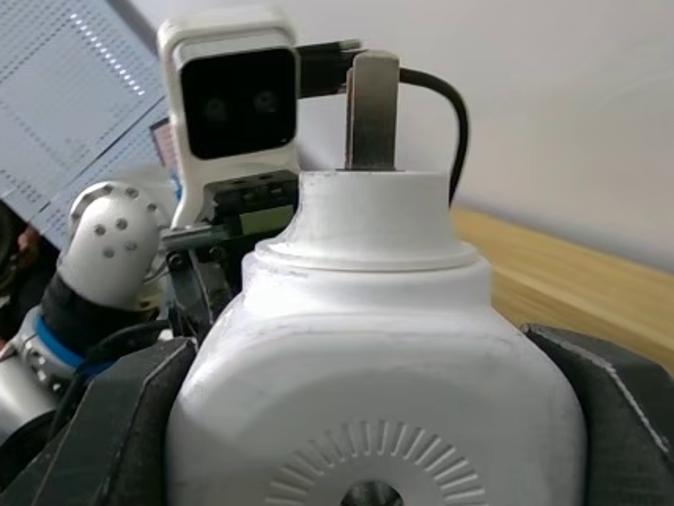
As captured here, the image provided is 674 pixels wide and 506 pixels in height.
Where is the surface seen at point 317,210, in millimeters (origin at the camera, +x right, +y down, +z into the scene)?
(-3, -6, 88)

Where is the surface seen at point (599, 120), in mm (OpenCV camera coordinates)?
(175, -88, 422)

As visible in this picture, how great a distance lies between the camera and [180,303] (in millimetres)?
175

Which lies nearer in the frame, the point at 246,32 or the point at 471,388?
the point at 471,388

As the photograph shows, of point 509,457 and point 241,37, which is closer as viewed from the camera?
point 509,457

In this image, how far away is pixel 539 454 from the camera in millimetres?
78

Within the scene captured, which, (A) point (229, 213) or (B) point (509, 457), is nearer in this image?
(B) point (509, 457)

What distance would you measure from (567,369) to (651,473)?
0.081 ft

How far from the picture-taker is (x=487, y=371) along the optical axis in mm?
78

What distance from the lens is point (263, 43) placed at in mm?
214

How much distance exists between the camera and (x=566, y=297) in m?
0.487

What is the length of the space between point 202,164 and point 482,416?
16.8 centimetres

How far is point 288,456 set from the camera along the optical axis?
3.02 inches

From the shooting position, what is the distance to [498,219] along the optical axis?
624 mm

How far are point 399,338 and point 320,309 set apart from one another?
0.037 feet

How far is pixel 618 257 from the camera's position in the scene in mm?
490

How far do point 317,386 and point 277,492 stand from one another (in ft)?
0.049

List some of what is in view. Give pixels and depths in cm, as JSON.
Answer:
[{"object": "heater", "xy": [377, 462], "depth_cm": 7.8}]
